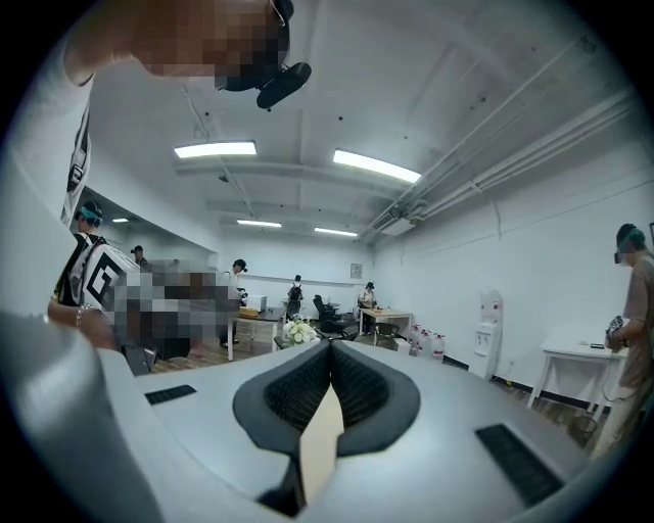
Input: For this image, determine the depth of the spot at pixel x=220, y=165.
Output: 2601mm or so.
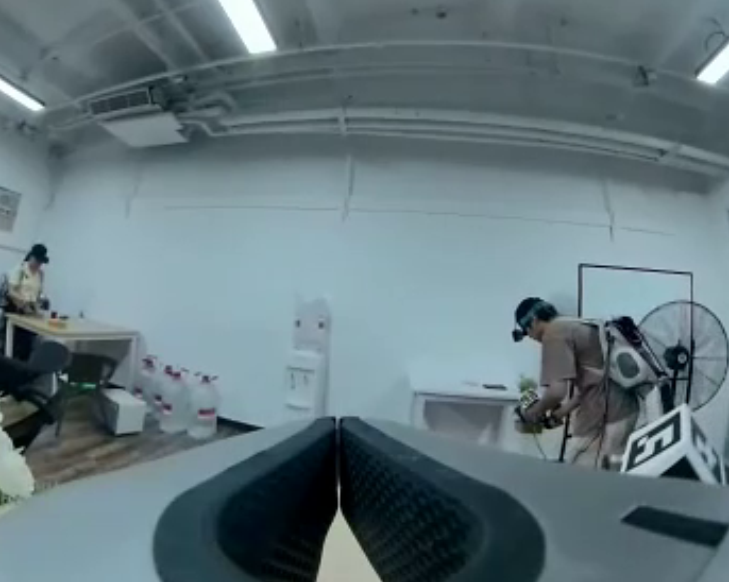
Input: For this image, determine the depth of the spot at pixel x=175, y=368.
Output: 2740mm or so.
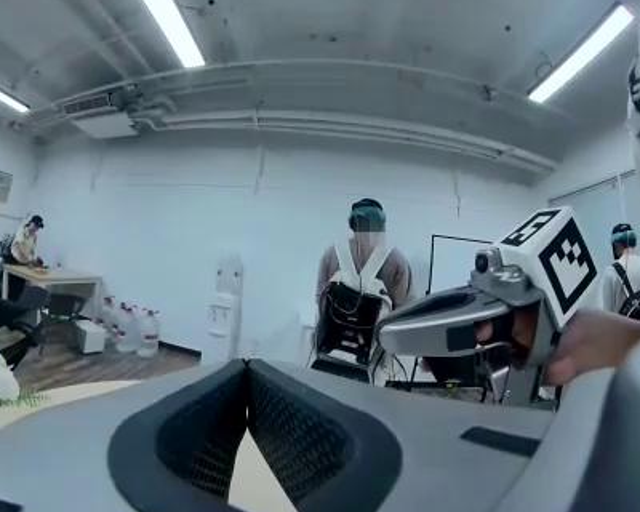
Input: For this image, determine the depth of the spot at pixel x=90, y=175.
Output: 2593mm or so.
